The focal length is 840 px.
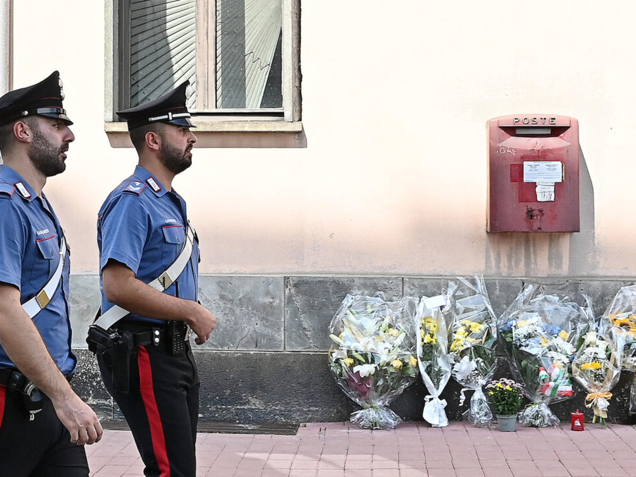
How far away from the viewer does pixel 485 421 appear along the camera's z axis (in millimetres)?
6135

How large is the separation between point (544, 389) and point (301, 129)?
8.79ft

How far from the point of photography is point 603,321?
6.23 m

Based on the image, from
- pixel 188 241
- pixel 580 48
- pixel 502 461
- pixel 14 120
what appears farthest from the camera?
pixel 580 48

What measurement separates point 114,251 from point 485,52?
413cm

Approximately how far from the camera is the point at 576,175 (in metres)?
6.20

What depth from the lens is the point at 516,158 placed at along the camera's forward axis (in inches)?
245

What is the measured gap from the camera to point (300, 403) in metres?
6.48

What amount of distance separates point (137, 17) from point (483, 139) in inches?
120

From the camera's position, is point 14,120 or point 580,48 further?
point 580,48

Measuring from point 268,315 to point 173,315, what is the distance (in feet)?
10.8

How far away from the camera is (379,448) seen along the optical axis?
5.66 meters

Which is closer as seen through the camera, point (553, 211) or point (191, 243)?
point (191, 243)

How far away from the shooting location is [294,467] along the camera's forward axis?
5.31m

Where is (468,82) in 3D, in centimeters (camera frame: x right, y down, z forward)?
(117, -121, 649)

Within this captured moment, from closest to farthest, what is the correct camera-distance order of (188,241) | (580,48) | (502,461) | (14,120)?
(14,120) < (188,241) < (502,461) < (580,48)

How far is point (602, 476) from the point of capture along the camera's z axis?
4.99 m

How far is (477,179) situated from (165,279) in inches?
142

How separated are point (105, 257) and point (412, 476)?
2.64 m

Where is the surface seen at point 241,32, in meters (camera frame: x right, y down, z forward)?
(-0.64, -1.72, 7.01)

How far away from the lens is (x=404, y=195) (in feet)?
21.4

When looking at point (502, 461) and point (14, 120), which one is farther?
point (502, 461)

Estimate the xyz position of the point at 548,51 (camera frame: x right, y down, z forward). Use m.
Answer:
(1.78, -1.44, 6.43)
